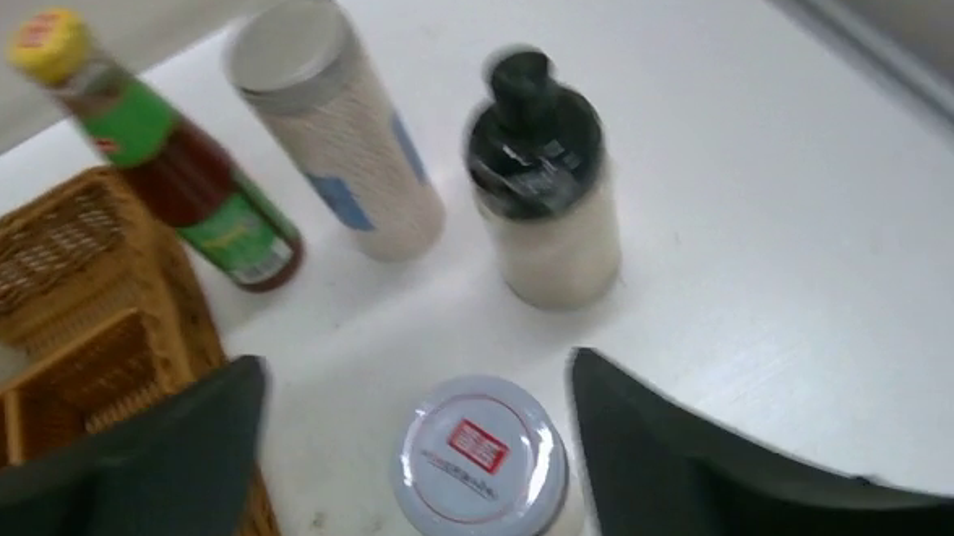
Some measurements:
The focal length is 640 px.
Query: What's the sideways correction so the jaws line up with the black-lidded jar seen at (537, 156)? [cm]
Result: 4 right
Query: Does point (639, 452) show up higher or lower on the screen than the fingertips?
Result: Lower.
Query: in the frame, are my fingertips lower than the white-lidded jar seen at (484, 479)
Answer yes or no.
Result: No.
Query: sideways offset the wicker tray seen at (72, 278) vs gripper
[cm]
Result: 25 left
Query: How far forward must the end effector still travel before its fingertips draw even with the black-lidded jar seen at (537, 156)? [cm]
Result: 12
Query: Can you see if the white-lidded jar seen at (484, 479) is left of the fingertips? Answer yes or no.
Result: No.
